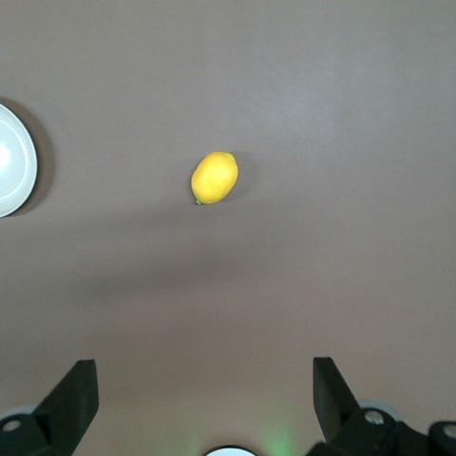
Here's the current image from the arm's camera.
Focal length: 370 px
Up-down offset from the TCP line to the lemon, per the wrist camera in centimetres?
9.8 up
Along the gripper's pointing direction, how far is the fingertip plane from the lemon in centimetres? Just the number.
39.7
